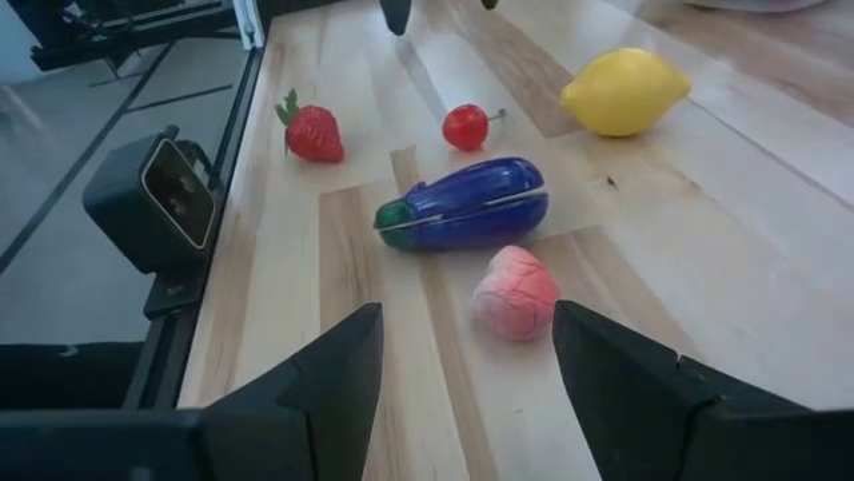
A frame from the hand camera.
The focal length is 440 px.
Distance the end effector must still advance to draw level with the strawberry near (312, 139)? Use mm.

159 millimeters

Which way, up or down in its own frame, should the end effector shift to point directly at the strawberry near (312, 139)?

up

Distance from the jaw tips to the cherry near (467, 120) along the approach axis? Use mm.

147 millimeters

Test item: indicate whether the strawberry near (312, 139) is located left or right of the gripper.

left

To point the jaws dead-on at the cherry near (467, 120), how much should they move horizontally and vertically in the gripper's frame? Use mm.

10 millimeters right / 35 millimeters up

